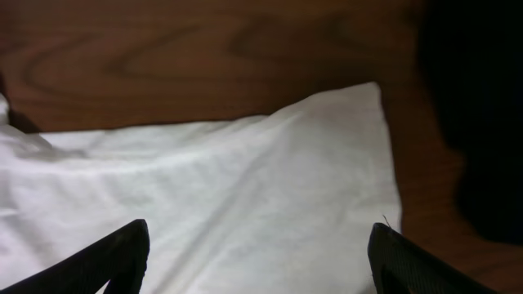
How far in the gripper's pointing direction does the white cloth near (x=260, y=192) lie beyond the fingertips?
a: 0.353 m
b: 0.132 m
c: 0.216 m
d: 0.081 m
b: 0.132 m
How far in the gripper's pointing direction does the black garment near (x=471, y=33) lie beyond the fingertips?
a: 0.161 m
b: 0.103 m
a: 0.161 m
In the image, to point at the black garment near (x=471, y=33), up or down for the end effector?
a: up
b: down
a: up
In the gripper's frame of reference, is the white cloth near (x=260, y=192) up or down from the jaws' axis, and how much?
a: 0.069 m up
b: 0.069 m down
b: 0.069 m down
